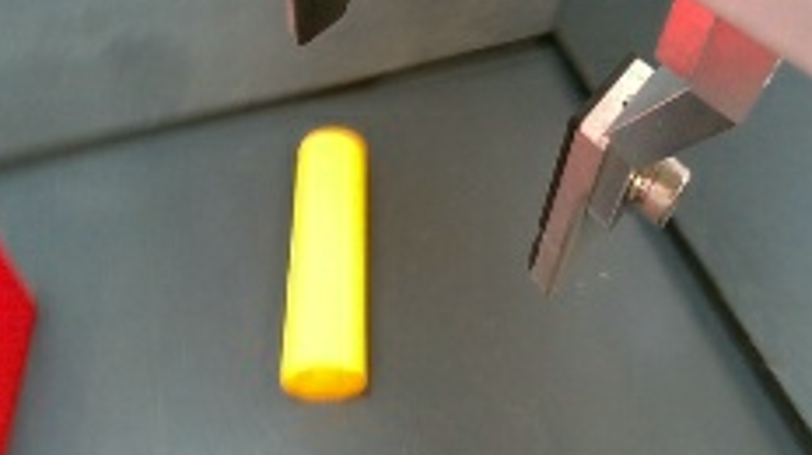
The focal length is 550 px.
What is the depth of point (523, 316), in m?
0.253
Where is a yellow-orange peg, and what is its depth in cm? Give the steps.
Position in the image: (327, 323)
Edge pixels: (292, 264), (365, 264)
Apparent size = 365 - 292 = 73 px
Real size ≈ 3.2 cm
Distance from the camera = focal length · real size / apparent size = 550 · 3.2 / 73 = 24.1 cm
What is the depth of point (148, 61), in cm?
29.2
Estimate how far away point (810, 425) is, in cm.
21.9
